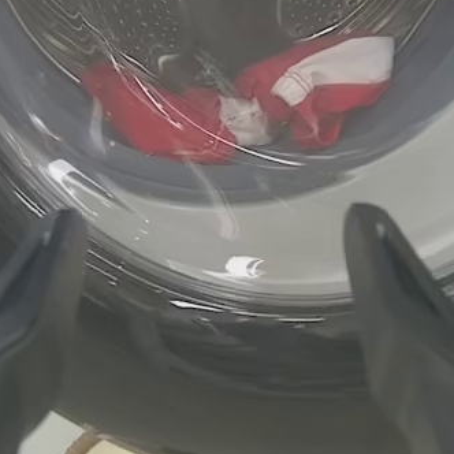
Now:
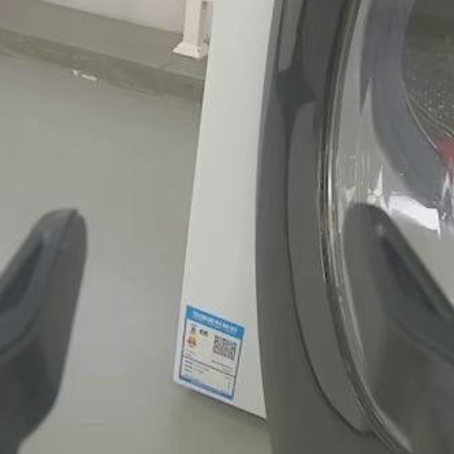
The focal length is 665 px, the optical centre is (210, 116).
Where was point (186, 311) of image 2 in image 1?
out of view
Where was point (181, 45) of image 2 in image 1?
out of view
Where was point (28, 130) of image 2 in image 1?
out of view
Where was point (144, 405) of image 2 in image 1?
out of view
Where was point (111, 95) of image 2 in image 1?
out of view
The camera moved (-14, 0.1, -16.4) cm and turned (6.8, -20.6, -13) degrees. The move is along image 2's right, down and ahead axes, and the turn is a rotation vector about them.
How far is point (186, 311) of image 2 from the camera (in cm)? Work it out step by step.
Match in image 1: out of view, so can't triangulate
Depth ≈ 70.0 cm
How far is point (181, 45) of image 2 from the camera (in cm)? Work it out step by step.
Match in image 1: out of view, so can't triangulate
Depth ≈ 147.3 cm
